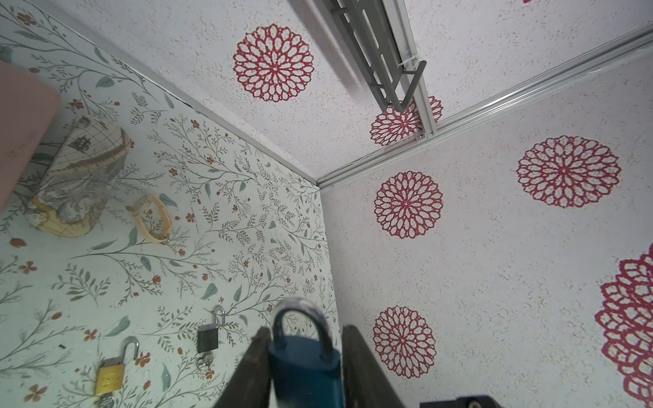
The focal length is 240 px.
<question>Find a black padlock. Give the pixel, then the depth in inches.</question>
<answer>[207, 339], 14.1 inches</answer>
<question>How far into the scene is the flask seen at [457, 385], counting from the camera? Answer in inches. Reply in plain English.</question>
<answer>I can't spot any flask.</answer>
